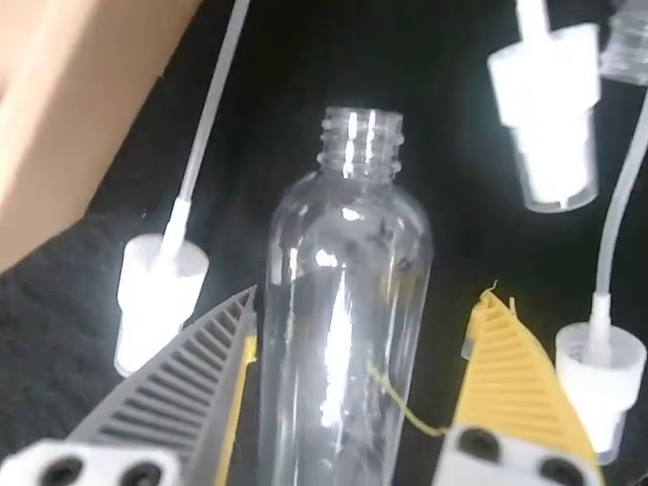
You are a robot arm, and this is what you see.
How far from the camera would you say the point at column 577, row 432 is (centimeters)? 8.2 cm.
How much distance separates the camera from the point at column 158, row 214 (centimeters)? 15.2 cm.
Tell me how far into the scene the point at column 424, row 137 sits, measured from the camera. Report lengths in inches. 5.4 in.
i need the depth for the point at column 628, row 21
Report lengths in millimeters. 124 mm.
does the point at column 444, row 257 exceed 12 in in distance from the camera No.
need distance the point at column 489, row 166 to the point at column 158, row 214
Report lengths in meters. 0.106 m.
